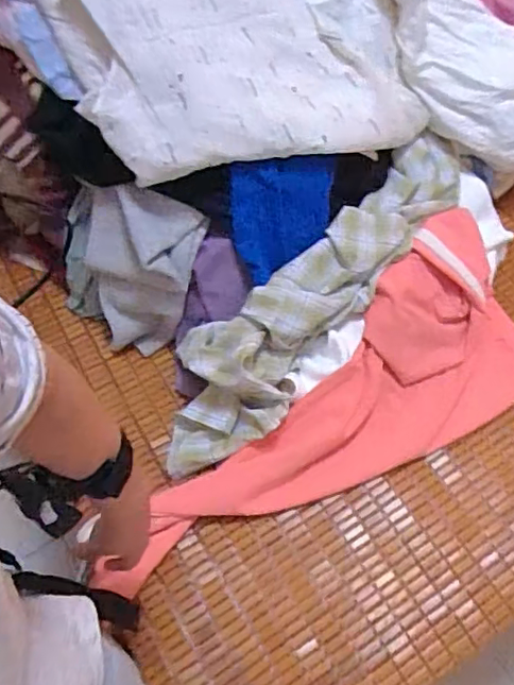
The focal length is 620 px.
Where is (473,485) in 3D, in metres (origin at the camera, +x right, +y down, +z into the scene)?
(0.306, 0.201, 0.864)

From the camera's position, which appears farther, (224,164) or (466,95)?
(466,95)

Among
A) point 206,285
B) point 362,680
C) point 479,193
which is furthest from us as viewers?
point 479,193

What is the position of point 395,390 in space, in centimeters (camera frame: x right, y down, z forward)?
(20.6, 7.0, 90.9)

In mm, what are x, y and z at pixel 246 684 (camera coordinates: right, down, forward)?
(-10, 413, 772)

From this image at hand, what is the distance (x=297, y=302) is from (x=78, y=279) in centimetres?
38.1

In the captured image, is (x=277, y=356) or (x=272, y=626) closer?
(x=272, y=626)

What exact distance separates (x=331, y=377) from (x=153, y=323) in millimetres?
299

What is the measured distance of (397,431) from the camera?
892 millimetres

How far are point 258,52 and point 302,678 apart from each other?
827 mm

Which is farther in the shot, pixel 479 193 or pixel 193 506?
pixel 479 193

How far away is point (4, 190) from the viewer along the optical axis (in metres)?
1.05

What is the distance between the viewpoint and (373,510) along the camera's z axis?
0.86 metres

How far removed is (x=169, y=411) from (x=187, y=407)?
46 mm

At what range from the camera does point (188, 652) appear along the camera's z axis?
796 millimetres

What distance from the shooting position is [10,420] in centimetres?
33.8

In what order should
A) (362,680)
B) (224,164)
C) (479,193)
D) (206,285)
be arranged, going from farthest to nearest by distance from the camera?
(479,193), (206,285), (224,164), (362,680)

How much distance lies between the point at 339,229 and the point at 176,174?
24.8 cm

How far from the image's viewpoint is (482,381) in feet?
3.00

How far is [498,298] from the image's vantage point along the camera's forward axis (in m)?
1.00

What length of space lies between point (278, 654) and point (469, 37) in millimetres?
959

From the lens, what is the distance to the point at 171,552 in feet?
2.78

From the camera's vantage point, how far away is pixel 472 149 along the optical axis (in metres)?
1.02
